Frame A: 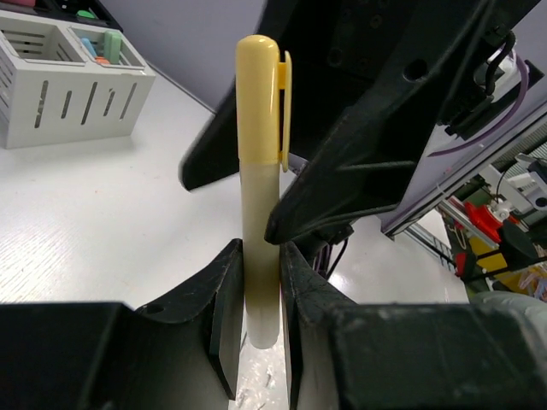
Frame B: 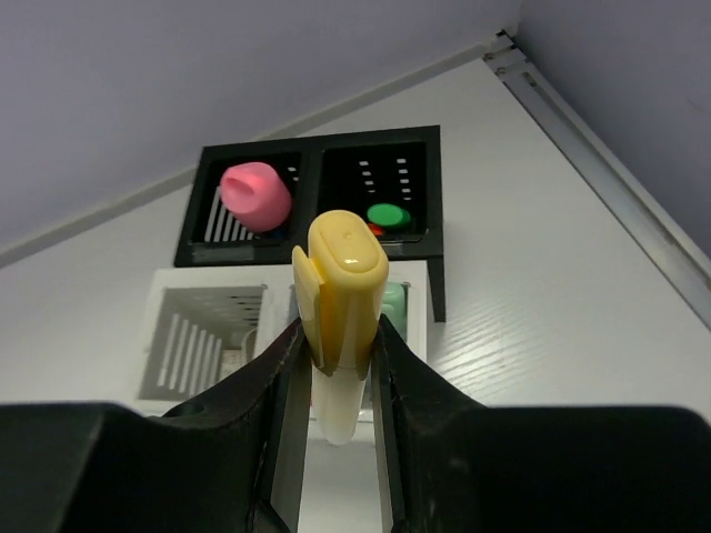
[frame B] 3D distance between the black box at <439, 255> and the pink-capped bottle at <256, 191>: 13 cm
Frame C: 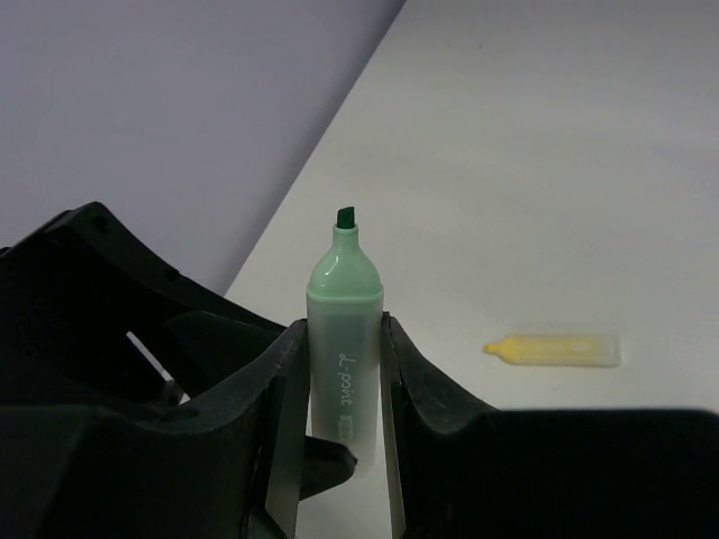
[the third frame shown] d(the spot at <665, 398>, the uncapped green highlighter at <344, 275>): 28 cm
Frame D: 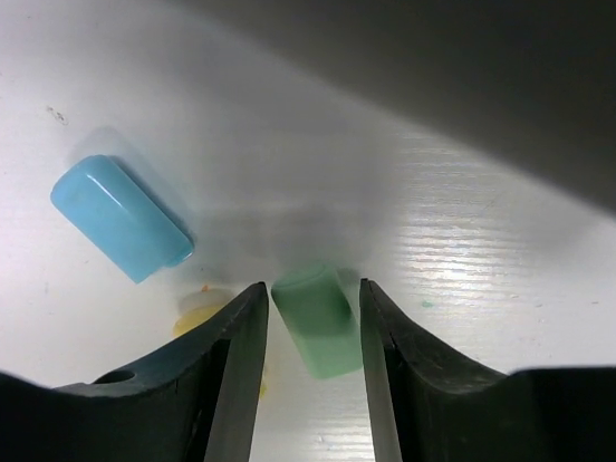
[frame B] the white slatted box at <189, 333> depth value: 32 cm
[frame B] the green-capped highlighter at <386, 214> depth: 30 cm
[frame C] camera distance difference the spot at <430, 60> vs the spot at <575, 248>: 20 cm
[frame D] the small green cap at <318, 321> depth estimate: 15 cm
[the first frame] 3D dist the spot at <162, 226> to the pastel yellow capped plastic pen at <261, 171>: 42 cm
